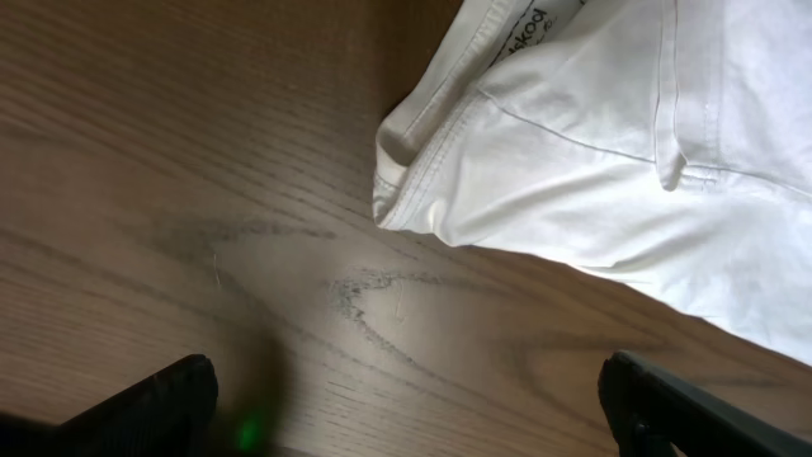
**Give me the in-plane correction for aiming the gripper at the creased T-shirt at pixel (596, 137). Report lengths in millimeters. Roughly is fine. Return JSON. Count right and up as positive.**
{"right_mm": 92, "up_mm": 24}

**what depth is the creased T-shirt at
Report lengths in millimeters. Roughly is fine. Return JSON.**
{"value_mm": 198}

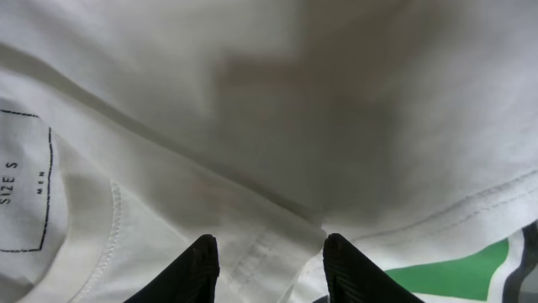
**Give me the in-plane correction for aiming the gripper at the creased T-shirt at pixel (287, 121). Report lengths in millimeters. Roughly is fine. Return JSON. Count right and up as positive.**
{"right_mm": 7, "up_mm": 37}

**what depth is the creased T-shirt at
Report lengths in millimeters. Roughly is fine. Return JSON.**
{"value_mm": 103}

